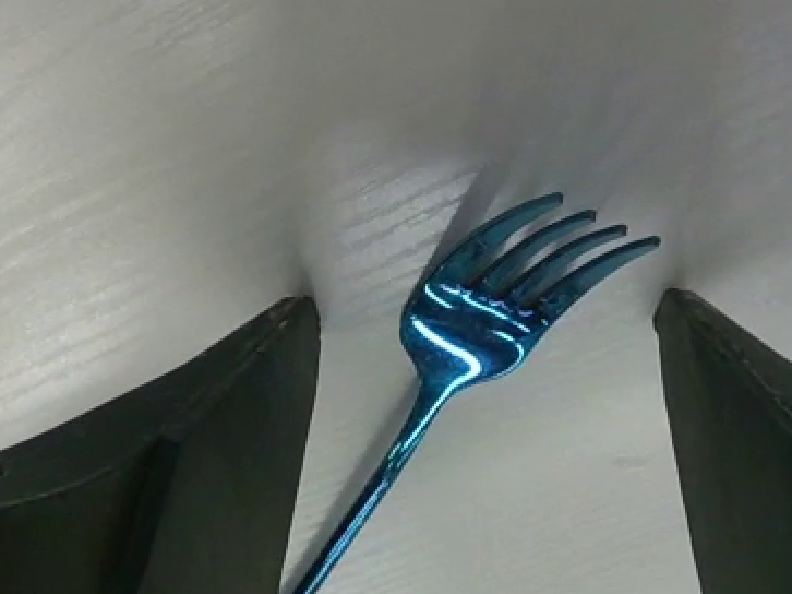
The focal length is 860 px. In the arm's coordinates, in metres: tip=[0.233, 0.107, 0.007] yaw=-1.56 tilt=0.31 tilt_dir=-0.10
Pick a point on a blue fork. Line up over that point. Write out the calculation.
Blue fork: at (476, 315)
Where the gripper would land: (485, 316)
Error right in the picture ~ -0.001 m
Error up in the picture ~ 0.003 m
Picture right, in the arm's axes = (cos(yaw), sin(yaw)) = (cos(-1.56), sin(-1.56)) = (0.011, -1.000)
Picture up, in the arm's axes = (-sin(yaw), cos(yaw)) = (1.000, 0.011)
Move = error right * picture right + error up * picture up = -0.001 * (0.011, -1.000) + 0.003 * (1.000, 0.011) = (0.003, 0.001) m
Target = tip + move = (0.233, 0.107) + (0.003, 0.001) = (0.236, 0.108) m
Distance to move = sqrt(0.003**2 + 0.001**2) = 0.003 m
Lined up to begin with (within 0.02 m)? 0.003 < 0.02, so yes
